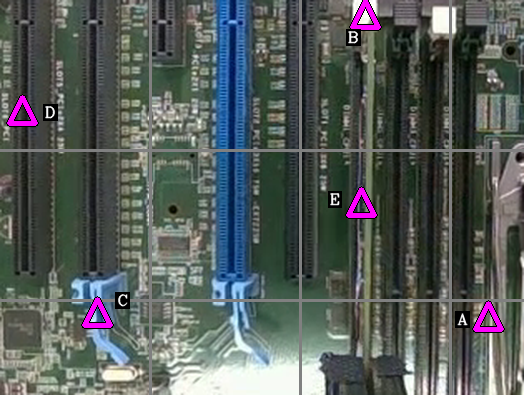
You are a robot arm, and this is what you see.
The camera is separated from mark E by 197 mm.
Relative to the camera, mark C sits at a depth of 198 mm.
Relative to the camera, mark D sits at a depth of 205 mm.
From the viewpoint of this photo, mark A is 195 mm away.
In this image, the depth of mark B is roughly 178 mm.
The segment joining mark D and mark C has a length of 65 mm.
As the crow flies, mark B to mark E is 55 mm.
